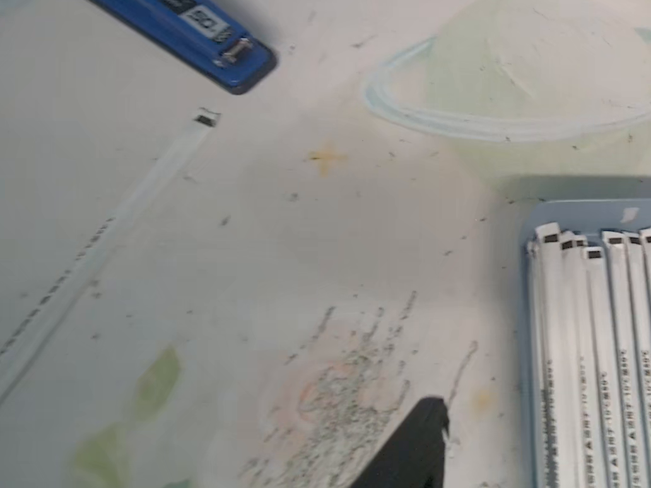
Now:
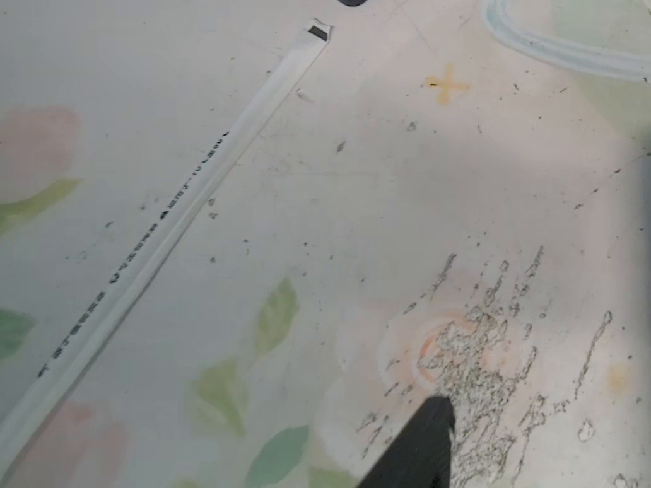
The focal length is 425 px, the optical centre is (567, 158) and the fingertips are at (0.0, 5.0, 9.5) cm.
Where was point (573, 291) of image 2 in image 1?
[443, 327]
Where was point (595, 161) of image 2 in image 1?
[463, 212]
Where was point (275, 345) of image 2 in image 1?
[157, 409]
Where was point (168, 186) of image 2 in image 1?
[50, 273]
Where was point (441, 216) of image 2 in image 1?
[321, 274]
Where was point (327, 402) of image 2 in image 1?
[208, 455]
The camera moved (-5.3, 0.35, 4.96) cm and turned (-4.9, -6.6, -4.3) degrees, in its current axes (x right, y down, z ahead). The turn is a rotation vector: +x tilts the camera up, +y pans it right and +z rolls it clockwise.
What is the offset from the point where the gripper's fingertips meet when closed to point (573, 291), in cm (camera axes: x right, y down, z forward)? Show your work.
In image 1: (443, 327)
Lens distortion: small
With the camera's turn undone = (443, 327) rotated by (4.9, 6.6, 4.3) degrees = (487, 275)
Parallax in x = 487 − 573 = -86 px
Pixels from centre = 487 − 567 = -80 px
Depth = (focal length × move right − pixels from centre × move ahead) / parallax = (425 × (-5.3) − (-80) × 4.96) / (-86) = (-2252.5 − (-396.8)) / (-86) = -1855.7 / (-86) = 21.6 cm
Right of the camera ≈ 0.3 cm
Down from the camera ≈ 6.3 cm
Offset = (right, down, depth) − fingertips = (0.3, 6.3, 21.6) − (0.0, 5.0, 9.5) = (0.3, 1.3, 12.1) cm
Between the fingers? no
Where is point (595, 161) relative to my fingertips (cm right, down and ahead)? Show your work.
In image 1: (463, 212)
Lens distortion: small
With the camera's turn undone = (463, 212) rotated by (4.9, 6.6, 4.3) degrees = (512, 169)
Parallax in x = 512 − 595 = -83 px
Pixels from centre = 512 − 567 = -55 px
Depth = (focal length × move right − pixels from centre × move ahead) / parallax = (425 × (-5.3) − (-55) × 4.96) / (-83) = (-2252.5 − (-272.8)) / (-83) = -1979.7 / (-83) = 23.9 cm
Right of the camera = (x − centre x) × depth / focal length = (595 − 567) × 23.9 / 425 = 1.6 cm
Down from the camera = (y − centre y) × depth / focal length = (161 − 158) × 23.9 / 425 = 0.2 cm
Offset = (right, down, depth) − fingertips = (1.6, 0.2, 23.9) − (0.0, 5.0, 9.5) = (1.6, -4.8, 14.4) cm
Between the fingers? no
